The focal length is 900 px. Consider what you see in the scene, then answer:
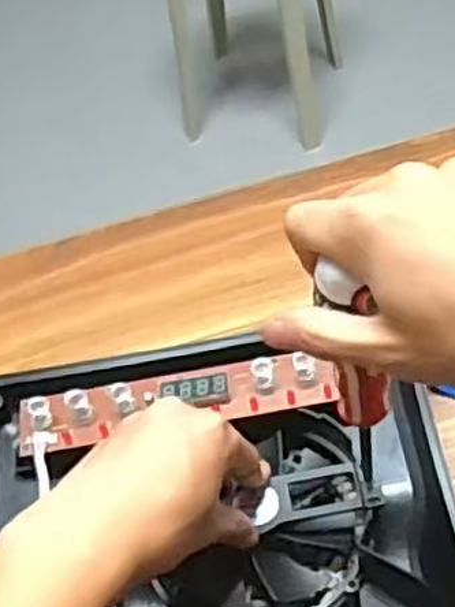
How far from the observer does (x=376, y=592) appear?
18.53 inches

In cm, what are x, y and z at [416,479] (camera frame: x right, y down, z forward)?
(10.7, 10.0, 49.8)

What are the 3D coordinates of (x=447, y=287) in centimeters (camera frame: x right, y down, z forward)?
(7.5, -0.5, 30.0)

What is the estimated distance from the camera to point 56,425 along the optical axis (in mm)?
537

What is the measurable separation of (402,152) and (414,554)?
0.364m

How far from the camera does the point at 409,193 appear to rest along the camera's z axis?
0.322 metres

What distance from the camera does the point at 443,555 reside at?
1.544ft

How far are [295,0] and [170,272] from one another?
3.575ft

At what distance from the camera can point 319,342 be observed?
1.133 ft

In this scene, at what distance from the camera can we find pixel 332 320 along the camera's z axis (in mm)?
345

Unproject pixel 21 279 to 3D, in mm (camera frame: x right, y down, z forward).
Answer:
(-151, -16, 689)

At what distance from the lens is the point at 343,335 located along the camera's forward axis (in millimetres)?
338

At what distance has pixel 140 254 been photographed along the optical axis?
0.692 meters

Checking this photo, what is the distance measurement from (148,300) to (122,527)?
1.026 ft

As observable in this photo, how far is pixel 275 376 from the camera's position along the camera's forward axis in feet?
1.763
